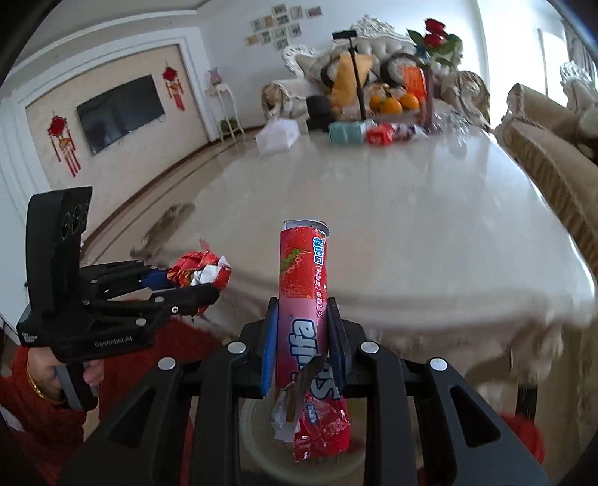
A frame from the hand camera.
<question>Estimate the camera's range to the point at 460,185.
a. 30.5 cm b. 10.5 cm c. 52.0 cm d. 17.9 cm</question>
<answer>a</answer>
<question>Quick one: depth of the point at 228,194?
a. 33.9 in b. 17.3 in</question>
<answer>b</answer>
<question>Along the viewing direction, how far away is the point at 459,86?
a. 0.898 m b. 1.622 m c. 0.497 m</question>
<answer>a</answer>
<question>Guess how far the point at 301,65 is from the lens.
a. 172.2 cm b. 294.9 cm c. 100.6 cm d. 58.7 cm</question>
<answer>a</answer>
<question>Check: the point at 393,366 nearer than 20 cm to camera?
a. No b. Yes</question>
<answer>b</answer>
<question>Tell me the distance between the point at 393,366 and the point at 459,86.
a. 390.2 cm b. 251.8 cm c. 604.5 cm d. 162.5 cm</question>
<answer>d</answer>
